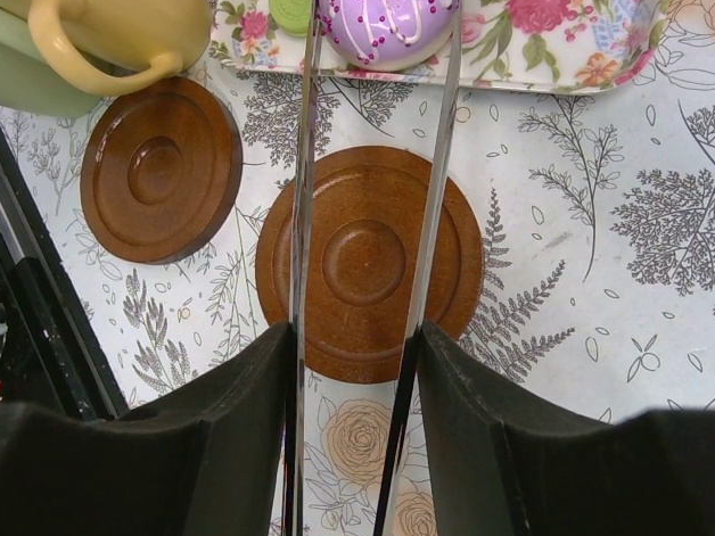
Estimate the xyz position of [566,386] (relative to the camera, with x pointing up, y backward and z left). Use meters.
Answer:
(-0.049, -0.182, -0.086)

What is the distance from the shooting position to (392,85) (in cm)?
22.2

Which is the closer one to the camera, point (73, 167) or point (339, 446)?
point (339, 446)

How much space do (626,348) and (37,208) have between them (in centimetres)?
35.8

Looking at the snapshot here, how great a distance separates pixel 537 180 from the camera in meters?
0.19

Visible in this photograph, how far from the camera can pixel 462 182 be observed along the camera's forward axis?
0.20m

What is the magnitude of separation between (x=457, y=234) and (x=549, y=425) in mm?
133

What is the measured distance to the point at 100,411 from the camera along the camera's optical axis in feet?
0.89

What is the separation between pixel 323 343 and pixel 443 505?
118mm

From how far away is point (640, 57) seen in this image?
17.1 cm

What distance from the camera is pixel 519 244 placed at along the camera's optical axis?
194 millimetres

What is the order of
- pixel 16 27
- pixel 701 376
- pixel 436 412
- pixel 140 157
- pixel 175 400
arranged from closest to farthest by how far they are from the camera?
pixel 175 400 → pixel 436 412 → pixel 701 376 → pixel 16 27 → pixel 140 157

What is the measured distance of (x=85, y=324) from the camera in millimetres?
278

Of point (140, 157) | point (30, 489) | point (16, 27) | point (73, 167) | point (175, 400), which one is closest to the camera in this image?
point (30, 489)

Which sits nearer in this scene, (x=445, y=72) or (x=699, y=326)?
(x=699, y=326)

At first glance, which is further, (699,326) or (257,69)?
(257,69)

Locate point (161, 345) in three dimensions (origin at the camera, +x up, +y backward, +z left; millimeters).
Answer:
(-44, -253, 112)

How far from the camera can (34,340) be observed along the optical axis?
0.926ft

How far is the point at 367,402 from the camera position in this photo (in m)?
0.21

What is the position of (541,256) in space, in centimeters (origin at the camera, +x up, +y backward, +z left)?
(0.5, -19.1, -7.9)

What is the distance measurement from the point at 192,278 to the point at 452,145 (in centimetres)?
15.6

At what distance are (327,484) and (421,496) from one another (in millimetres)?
46

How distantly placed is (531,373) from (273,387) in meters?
0.12
